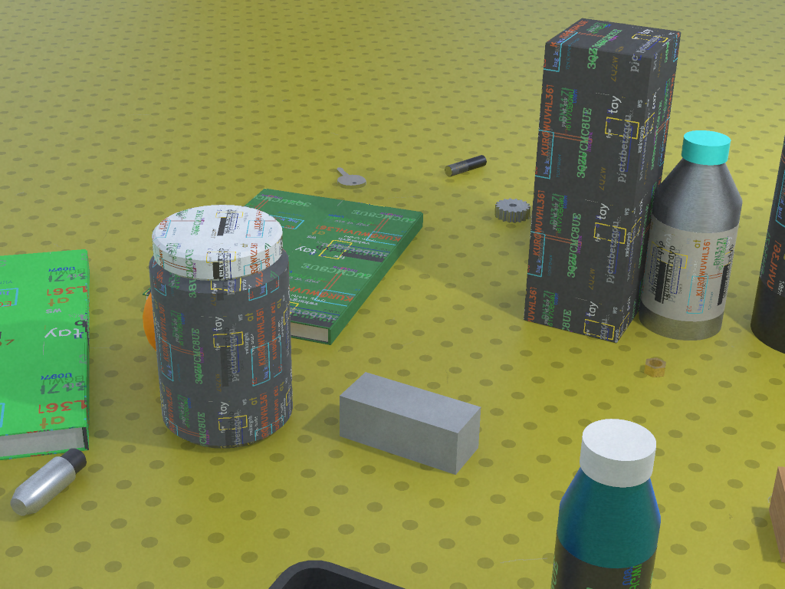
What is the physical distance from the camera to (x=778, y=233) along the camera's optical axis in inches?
30.08

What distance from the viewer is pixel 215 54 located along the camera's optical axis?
1.389 meters

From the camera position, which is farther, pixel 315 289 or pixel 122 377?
pixel 315 289

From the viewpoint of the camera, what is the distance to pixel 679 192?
2.499 ft

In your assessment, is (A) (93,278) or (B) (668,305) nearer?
(B) (668,305)

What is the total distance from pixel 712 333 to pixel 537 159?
0.174 metres

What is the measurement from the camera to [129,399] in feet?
2.366

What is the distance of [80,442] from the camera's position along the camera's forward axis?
26.46 inches

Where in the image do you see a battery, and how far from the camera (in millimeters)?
[465, 166], 1060 millimeters

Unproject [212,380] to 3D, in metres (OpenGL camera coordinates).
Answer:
(-0.100, -0.048, -0.649)

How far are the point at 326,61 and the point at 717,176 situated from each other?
2.320 feet

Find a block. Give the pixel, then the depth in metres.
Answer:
(410, 422), 0.659 metres

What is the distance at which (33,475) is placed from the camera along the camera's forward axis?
0.626 metres

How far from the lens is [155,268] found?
25.32 inches

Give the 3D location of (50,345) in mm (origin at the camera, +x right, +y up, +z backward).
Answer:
(-219, -33, -744)

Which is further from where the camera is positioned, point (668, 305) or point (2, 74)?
point (2, 74)

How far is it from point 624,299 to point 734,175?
1.146 ft

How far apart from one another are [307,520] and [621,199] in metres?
0.293

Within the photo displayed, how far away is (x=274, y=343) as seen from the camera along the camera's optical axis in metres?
0.656
